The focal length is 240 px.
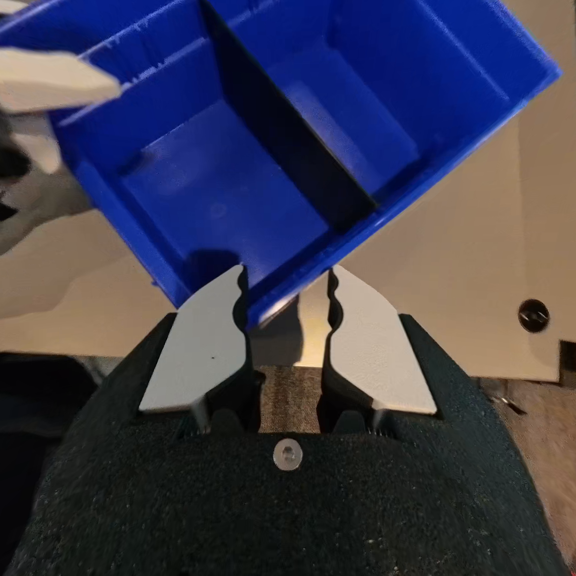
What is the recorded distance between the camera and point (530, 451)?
90.3 cm

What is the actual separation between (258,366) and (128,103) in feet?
0.793

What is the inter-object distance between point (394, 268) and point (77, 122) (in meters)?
0.287

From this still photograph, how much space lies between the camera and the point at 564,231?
26.1 centimetres

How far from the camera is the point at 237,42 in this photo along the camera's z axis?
0.167m

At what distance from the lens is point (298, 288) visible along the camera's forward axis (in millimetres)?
139

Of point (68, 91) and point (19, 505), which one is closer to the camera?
point (68, 91)

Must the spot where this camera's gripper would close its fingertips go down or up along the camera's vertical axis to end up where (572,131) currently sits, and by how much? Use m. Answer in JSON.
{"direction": "up", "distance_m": 0.168}

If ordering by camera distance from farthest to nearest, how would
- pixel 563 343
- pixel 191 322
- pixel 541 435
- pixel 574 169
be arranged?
pixel 541 435 > pixel 574 169 > pixel 563 343 > pixel 191 322

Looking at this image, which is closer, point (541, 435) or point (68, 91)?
point (68, 91)

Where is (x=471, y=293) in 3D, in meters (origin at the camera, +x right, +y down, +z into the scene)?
(0.186, 0.005, 0.246)

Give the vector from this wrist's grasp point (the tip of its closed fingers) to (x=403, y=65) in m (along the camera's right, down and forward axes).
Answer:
(0.103, -0.188, 0.074)

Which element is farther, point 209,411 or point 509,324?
point 509,324

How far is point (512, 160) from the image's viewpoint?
0.266m

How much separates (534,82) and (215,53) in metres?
0.238

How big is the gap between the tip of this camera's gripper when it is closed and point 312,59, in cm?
25.3

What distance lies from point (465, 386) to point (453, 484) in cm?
2.9

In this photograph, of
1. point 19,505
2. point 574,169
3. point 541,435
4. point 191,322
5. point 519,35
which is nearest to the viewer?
point 191,322

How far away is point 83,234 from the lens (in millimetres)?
223

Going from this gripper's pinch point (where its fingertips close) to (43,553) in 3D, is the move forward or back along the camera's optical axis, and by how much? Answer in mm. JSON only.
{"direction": "back", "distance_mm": 103}

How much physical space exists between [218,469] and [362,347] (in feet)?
0.165

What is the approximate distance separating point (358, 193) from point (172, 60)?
18.1cm

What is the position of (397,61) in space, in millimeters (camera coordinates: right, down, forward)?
(99, -205, 218)

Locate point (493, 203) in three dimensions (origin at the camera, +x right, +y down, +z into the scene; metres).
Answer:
(0.219, -0.091, 0.258)

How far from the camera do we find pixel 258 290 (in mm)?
225

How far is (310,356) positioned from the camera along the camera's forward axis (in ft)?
0.744

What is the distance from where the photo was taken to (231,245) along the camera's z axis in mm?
227
